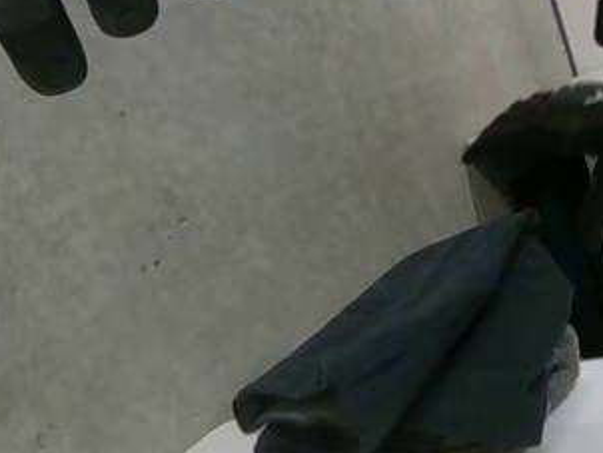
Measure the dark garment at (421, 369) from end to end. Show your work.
Actual span ≈ 26.5 cm
Edge pixels: (260, 434), (568, 311)
Apparent span = sqrt((568 - 260)^2 + (434 - 311)^2) = 332 px
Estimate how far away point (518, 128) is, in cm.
169.6
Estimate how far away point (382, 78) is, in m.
1.498
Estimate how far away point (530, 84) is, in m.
2.268
